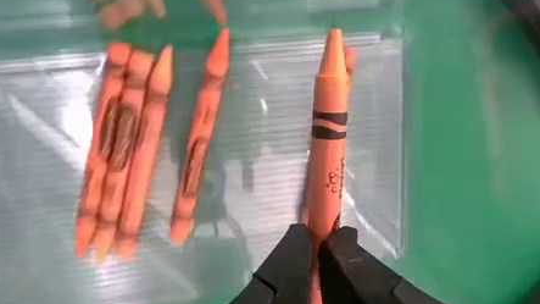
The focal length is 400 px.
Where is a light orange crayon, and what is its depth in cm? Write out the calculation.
Position in the image: (118, 50)
Edge pixels: (81, 255), (120, 42)
Size in the image = sqrt((120 - 81)**2 + (255 - 42)**2) = 217 px
Physical size ~ 9.2 cm
Depth = focal length * physical size / size in the image = 400 * 9.2 / 217 = 17.0 cm
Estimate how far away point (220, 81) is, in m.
0.165
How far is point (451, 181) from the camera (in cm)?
21.1
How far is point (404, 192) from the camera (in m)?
0.206
